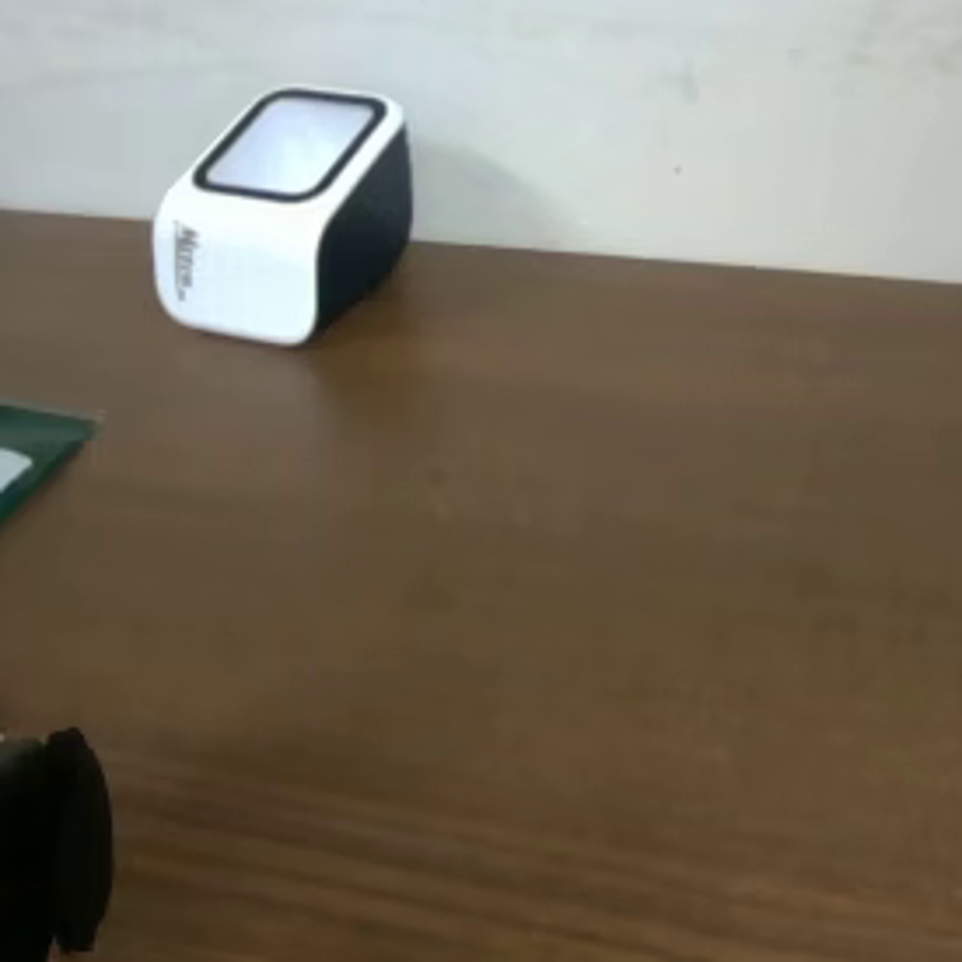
The scanner: how wide? [inches] No need to be exact.
Answer: 5 inches
Along the viewing direction, how far away is the scanner? [inches] No need to be exact.
Answer: 20 inches
